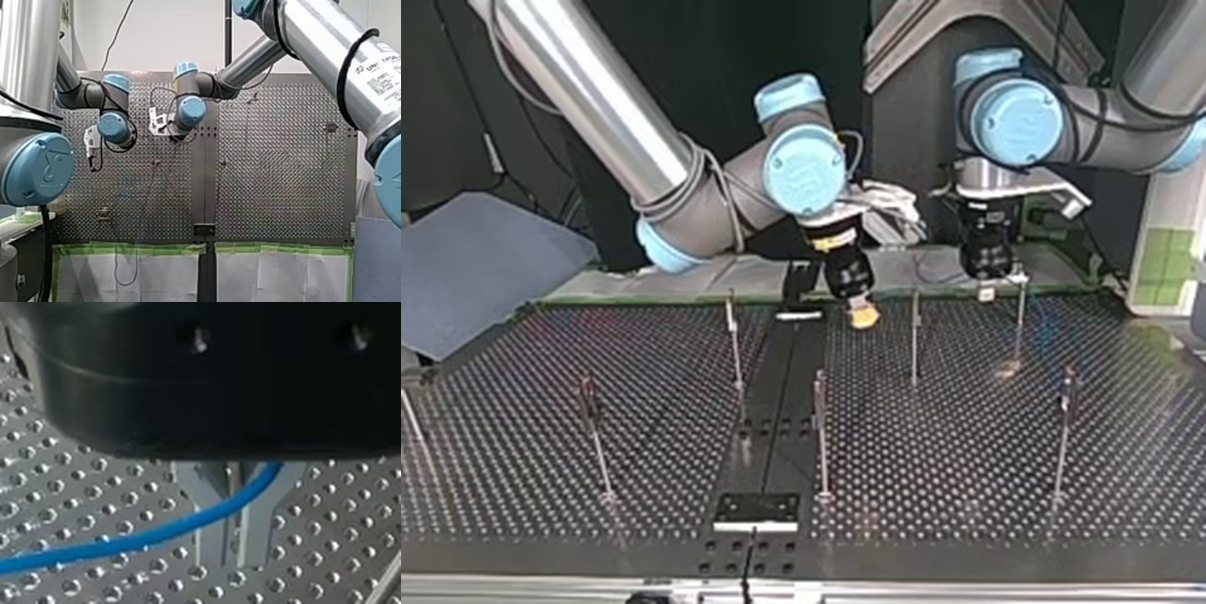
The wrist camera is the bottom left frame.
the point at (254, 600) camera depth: 35.6 cm
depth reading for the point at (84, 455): 39.7 cm
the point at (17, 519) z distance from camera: 36.2 cm
